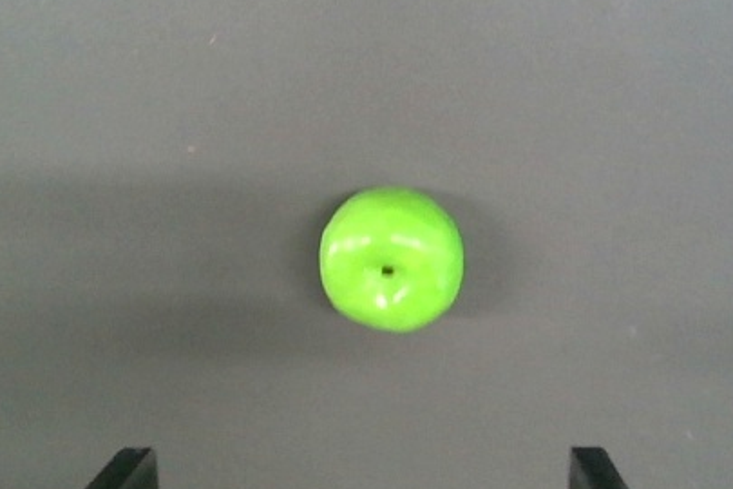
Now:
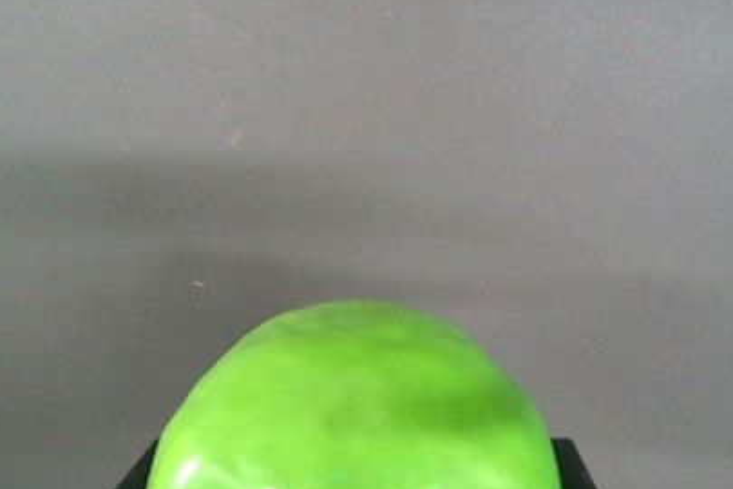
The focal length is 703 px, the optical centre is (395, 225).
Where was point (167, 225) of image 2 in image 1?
[166, 106]
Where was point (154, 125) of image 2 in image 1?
[154, 32]
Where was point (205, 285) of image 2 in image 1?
[195, 150]
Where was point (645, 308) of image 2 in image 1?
[513, 157]
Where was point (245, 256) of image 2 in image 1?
[222, 127]
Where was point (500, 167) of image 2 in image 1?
[402, 55]
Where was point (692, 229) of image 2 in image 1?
[543, 96]
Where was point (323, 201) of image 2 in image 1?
[277, 84]
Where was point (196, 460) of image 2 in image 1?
moved
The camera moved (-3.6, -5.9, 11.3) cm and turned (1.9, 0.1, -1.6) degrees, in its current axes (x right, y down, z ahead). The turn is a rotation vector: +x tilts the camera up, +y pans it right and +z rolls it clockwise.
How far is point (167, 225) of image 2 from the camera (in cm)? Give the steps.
Same point in image 1: (166, 106)
Lens distortion: small
With the camera's turn undone = (166, 106) rotated by (-1.9, -0.1, 1.6) degrees = (169, 123)
Disparity in y = 123 − 225 = -102 px
Pixels from centre = 123 − 225 = -102 px
Depth = (focal length × move down − pixels from centre × move ahead) / disparity = (703 × (-5.9) − (-102) × 11.3) / (-102) = (-4147.7 − (-1152.6)) / (-102) = -2995.1 / (-102) = 29.4 cm
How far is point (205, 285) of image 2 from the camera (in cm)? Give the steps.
Same point in image 1: (195, 150)
Lens distortion: small
With the camera's turn undone = (195, 150) rotated by (-1.9, -0.1, 1.6) degrees = (196, 168)
Disparity in y = 168 − 285 = -117 px
Pixels from centre = 168 − 225 = -57 px
Depth = (focal length × move down − pixels from centre × move ahead) / disparity = (703 × (-5.9) − (-57) × 11.3) / (-117) = (-4147.7 − (-644.1)) / (-117) = -3503.6 / (-117) = 29.9 cm
